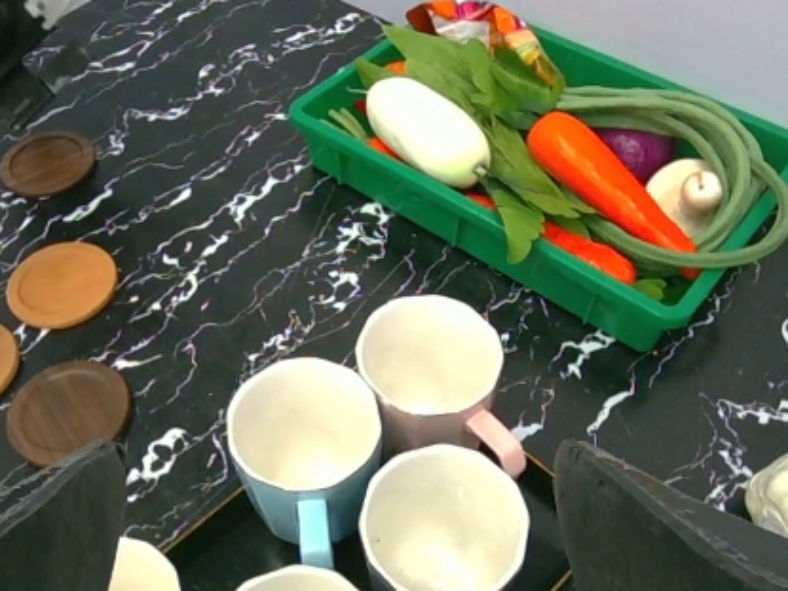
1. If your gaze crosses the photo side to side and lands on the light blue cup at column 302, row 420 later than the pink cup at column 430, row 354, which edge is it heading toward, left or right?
Left.
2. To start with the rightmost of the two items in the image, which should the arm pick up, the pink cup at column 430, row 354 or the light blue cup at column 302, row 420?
The pink cup.
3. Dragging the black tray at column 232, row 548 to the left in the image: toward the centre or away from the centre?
Away from the centre.
